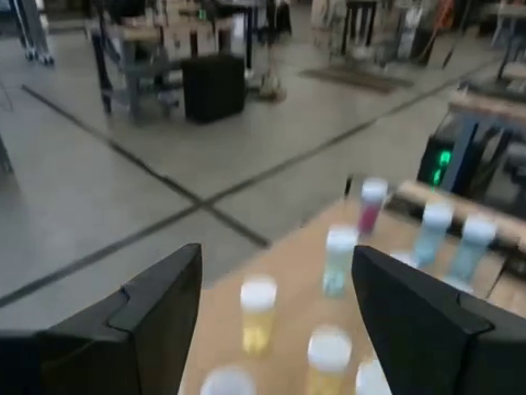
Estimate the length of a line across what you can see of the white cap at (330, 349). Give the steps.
Physical span: about 2.6 cm
Endpoints: (308, 346), (349, 352)
Apparent span = sqrt((349 - 308)^2 + (352 - 346)^2) = 41 px
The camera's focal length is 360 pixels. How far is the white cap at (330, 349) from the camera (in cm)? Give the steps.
Distance = focal length * physical span / apparent span = 360 * 2.6 / 41 = 22.8 cm
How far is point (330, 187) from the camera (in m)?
2.511
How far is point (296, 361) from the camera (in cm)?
28.1
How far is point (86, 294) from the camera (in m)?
1.637
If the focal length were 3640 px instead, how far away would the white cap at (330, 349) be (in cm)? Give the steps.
Distance = focal length * physical span / apparent span = 3640 * 2.6 / 41 = 230.8 cm
